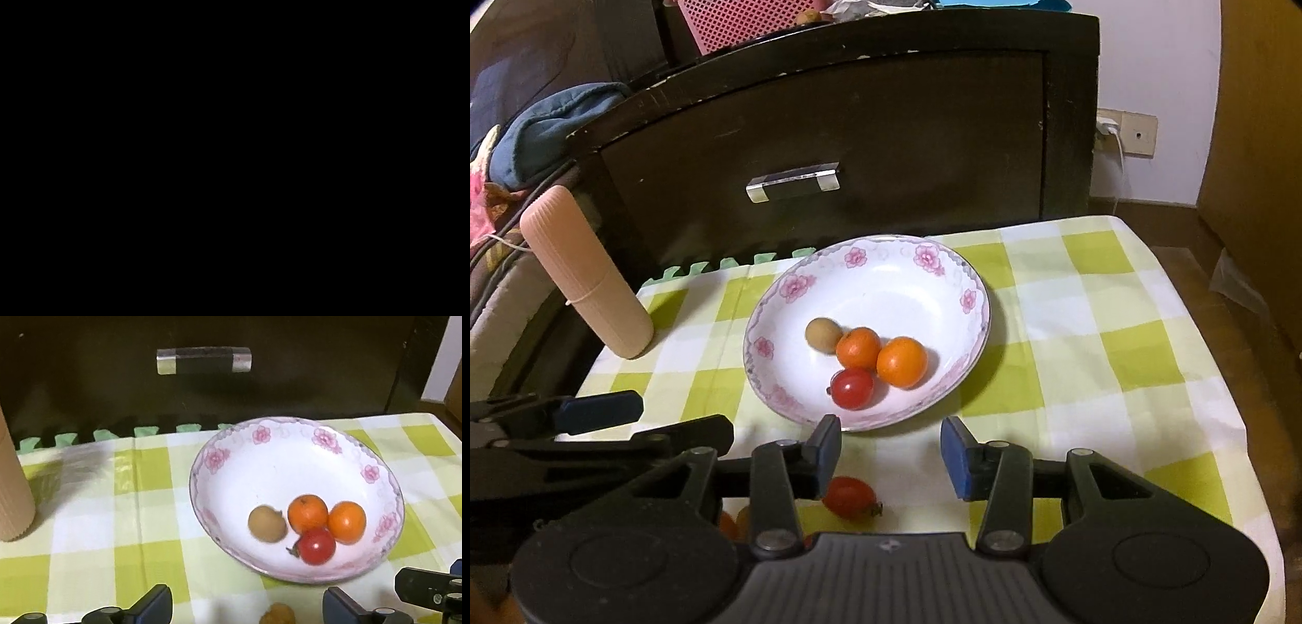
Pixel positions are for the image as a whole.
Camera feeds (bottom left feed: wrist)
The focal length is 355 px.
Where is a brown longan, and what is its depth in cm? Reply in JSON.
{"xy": [267, 523], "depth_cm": 26.6}
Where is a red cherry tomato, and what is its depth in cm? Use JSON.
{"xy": [315, 545], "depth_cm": 25.8}
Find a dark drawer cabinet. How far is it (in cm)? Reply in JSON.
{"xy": [202, 333], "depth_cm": 30.2}
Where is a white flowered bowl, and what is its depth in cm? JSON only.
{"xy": [350, 456], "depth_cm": 33.5}
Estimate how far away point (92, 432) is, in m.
0.354
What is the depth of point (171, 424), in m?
0.371
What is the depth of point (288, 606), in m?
0.236
